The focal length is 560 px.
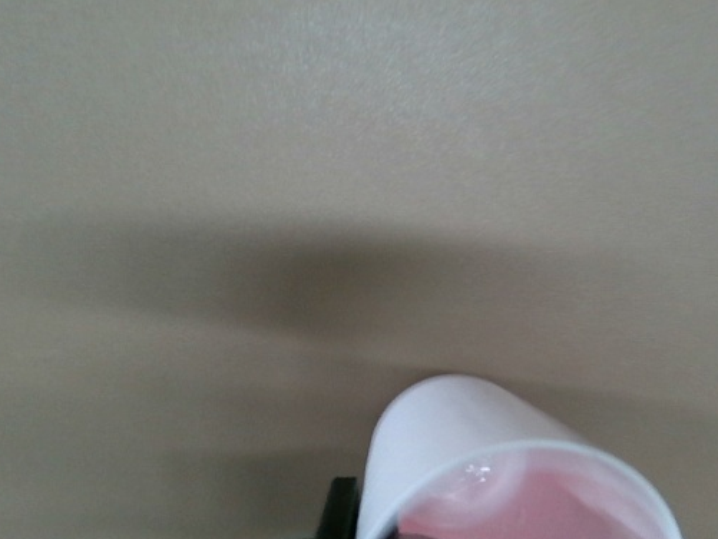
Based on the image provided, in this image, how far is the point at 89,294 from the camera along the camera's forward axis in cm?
18.7

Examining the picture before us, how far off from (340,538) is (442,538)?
0.08m

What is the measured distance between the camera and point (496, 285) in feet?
0.60

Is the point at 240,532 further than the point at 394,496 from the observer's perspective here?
Yes

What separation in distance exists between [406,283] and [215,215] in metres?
0.07

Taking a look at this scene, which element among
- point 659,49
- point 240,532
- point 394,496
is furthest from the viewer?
point 240,532

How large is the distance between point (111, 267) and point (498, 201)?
0.415 feet

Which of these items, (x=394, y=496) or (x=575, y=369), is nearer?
(x=394, y=496)

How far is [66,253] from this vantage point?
18.5 cm

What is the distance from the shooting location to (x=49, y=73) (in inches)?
6.89

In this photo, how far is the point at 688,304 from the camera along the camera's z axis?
0.18m

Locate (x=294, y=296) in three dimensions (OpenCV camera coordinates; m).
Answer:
(-0.021, 0.009, 0.185)

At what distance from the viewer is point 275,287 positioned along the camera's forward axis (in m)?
0.18

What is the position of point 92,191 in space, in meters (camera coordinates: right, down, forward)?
(-0.083, -0.024, 0.181)

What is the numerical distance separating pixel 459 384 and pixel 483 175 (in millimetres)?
67

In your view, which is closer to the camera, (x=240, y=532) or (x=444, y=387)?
(x=444, y=387)

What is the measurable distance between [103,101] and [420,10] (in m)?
0.10

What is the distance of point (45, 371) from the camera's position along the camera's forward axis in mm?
192

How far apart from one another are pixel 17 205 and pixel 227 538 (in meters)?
0.13

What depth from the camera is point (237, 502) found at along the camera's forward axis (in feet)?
0.65

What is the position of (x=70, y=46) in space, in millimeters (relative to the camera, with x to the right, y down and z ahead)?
(-85, -65, 173)

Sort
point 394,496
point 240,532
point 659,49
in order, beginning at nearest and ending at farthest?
1. point 394,496
2. point 659,49
3. point 240,532

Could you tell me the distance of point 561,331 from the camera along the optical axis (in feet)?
0.60
